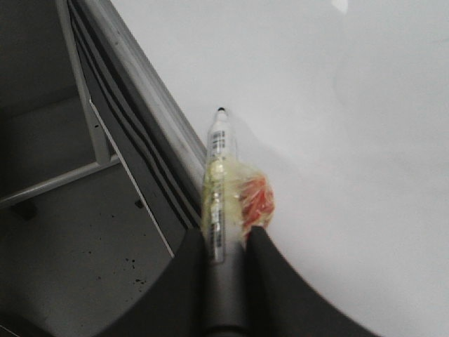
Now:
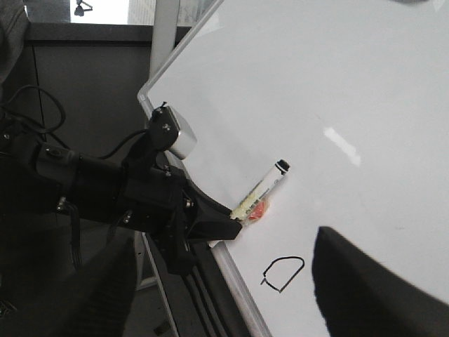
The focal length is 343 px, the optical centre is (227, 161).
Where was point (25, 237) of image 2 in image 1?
out of view
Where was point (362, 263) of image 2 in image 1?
on the gripper
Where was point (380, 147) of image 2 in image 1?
out of view
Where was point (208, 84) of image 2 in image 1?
out of view
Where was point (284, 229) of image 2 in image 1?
[255, 17]
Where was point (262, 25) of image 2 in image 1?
out of view
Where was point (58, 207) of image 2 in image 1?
moved
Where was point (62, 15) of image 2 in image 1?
out of view
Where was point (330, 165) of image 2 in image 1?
out of view
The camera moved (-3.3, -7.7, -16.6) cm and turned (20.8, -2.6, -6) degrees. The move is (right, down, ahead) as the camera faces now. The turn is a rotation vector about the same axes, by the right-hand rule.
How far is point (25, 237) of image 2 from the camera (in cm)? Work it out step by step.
Same point in image 1: out of view, so can't triangulate
Depth ≈ 123.8 cm
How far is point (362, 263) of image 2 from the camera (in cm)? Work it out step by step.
Same point in image 1: it moves with the camera, so can't triangulate
Depth ≈ 8.8 cm
